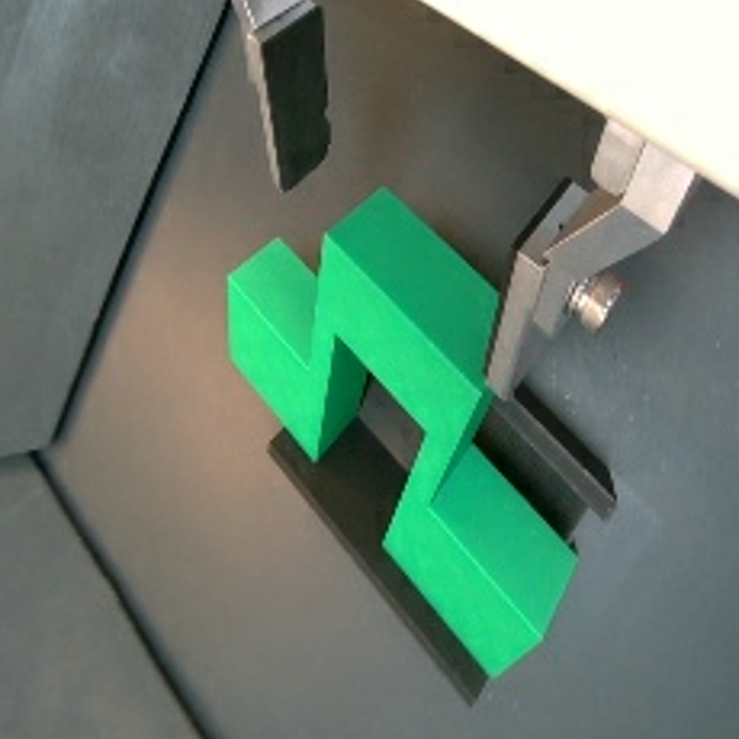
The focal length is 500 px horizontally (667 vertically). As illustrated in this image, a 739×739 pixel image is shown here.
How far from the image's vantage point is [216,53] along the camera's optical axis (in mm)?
282

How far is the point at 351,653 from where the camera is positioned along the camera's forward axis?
10.29 inches

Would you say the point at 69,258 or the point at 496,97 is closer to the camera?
the point at 496,97

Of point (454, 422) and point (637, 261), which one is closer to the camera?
point (454, 422)

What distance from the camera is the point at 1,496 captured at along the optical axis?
33.2cm

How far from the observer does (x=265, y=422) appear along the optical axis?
0.911 ft

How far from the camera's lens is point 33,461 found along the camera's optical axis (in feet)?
1.158

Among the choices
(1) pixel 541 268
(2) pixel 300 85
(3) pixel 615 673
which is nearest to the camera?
(1) pixel 541 268

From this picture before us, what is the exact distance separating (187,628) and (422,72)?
27.0cm

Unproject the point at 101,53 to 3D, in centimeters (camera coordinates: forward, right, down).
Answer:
(26.5, -14.5, -12.9)

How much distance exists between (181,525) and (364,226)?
208 millimetres

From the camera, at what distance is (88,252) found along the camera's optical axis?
29.8 centimetres

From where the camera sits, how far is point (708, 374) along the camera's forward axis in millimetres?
198

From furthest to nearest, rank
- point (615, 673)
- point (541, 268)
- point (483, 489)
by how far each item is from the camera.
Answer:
point (615, 673) → point (483, 489) → point (541, 268)

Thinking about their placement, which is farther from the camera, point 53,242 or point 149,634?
point 149,634

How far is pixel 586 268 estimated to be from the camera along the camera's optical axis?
0.101m

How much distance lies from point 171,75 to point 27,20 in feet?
0.232

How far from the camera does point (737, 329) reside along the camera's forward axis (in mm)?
194

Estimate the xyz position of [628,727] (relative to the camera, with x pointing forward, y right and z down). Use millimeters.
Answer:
(213, 109, 114)

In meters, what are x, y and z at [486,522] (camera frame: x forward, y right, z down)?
(0.184, 0.043, 0.042)

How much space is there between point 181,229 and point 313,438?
5.61 inches

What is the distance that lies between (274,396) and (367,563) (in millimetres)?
70

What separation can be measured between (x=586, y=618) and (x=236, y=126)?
0.257m
